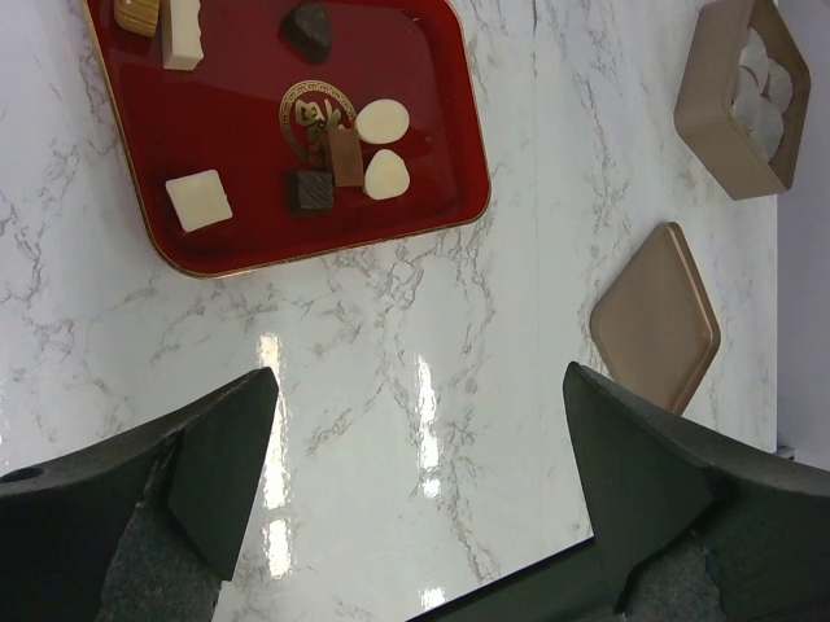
Operator: Were the white square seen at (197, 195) dragged directly toward the gripper, would it drift right or left in this view? Return JSON.
Robot: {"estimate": "right"}
Operator: Seen from the wrist camera, if a straight sideways move brings the gripper against the white square, which side of the white square, right or left, stays untouched? Return JSON.
Robot: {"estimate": "left"}
